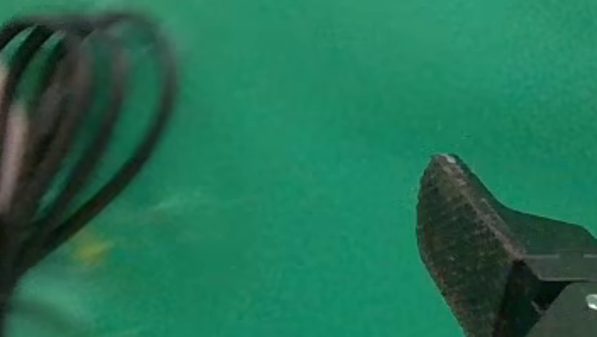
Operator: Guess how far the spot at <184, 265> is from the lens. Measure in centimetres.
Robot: 27.6 cm
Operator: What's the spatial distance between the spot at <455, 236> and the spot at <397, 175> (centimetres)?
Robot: 13.9 cm
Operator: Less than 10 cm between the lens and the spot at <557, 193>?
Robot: no
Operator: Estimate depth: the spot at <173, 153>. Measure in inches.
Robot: 10.8 in
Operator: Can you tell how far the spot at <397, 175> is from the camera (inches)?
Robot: 11.3 in
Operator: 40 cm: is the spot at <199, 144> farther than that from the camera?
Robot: no
